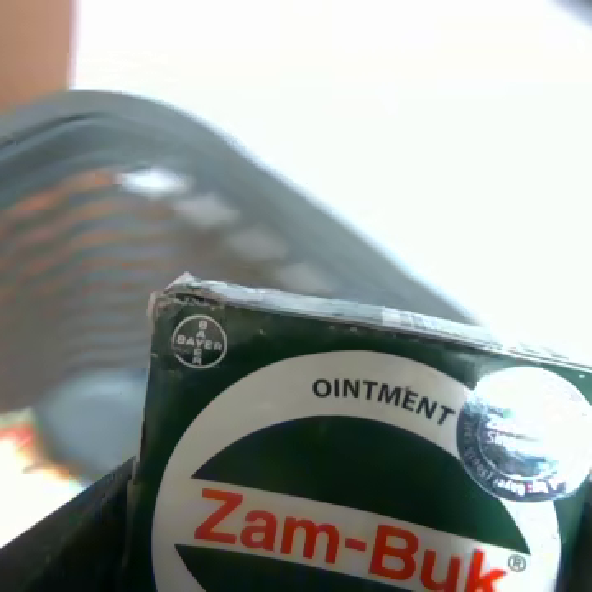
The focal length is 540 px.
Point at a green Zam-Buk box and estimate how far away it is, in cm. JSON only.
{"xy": [370, 443], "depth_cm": 7.1}
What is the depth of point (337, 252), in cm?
29.0
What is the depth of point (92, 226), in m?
0.319
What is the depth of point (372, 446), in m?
0.071
